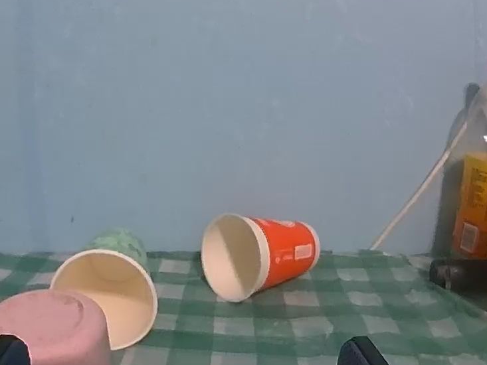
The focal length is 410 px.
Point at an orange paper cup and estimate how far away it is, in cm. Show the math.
Position in the image: (248, 253)
Edge pixels: (201, 258), (317, 258)
Span in the image = 317 - 201 = 116 px
Physical span ~ 12.3 cm
Distance = focal length * physical span / span in the image = 410 * 12.3 / 116 = 43.5 cm
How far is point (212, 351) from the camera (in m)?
0.318
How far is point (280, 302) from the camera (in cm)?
38.8
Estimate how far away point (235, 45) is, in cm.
41.2
